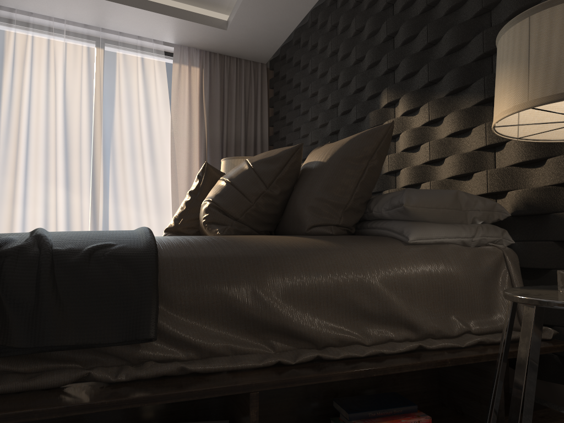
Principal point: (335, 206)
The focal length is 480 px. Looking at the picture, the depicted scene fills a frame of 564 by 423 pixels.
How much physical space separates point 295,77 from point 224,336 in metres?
3.32

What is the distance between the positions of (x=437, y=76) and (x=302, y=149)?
822 mm

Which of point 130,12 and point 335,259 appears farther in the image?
point 130,12

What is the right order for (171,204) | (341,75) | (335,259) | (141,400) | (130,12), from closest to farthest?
(141,400) < (335,259) < (341,75) < (130,12) < (171,204)

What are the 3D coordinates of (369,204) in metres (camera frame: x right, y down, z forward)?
(0.15, -0.01, 2.07)

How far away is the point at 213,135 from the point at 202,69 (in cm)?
66

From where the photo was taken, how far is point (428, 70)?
95.5 inches

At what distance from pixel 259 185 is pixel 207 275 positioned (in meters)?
0.77

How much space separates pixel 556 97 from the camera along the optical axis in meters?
0.99

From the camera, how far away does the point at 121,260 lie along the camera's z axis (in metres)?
1.23

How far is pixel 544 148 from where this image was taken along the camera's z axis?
177 cm

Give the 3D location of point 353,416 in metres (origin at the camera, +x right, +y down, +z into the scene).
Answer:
(0.05, 0.60, 1.38)

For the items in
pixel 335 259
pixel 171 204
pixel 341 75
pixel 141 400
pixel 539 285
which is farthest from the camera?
pixel 171 204

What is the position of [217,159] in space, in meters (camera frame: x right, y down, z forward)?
(-1.15, -0.46, 4.74)

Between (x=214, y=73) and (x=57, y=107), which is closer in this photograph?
(x=57, y=107)

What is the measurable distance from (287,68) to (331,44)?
109 cm

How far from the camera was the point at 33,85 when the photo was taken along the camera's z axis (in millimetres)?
3972

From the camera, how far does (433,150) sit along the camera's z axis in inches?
93.5

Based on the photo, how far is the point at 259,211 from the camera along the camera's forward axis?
2043 millimetres

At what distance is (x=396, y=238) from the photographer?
70.5 inches

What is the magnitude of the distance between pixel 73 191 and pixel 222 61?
6.29 ft

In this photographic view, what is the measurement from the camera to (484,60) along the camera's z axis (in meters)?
2.11

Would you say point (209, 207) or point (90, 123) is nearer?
point (209, 207)
